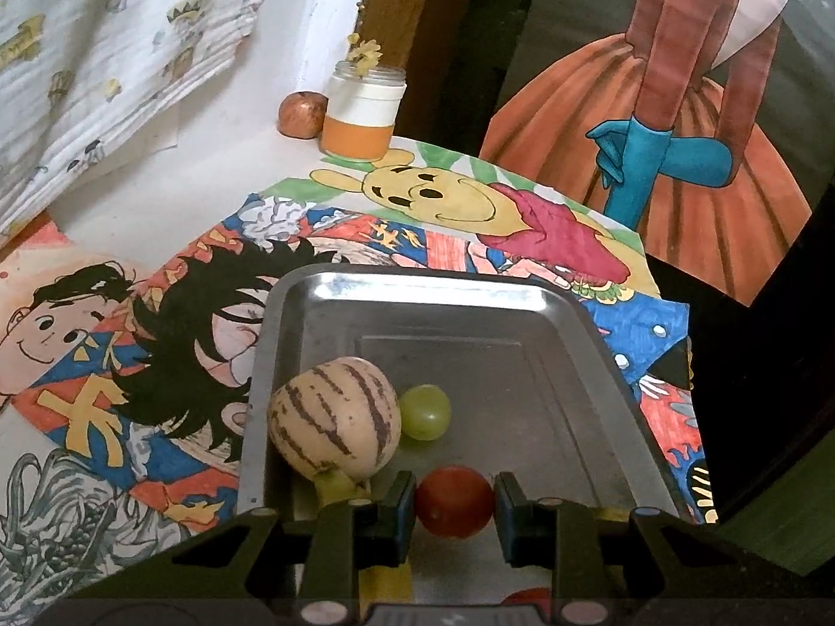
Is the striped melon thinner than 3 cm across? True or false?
False

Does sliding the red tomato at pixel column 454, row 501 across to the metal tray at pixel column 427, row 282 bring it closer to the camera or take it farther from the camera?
Farther

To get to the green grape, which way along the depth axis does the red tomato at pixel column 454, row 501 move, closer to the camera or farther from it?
Farther

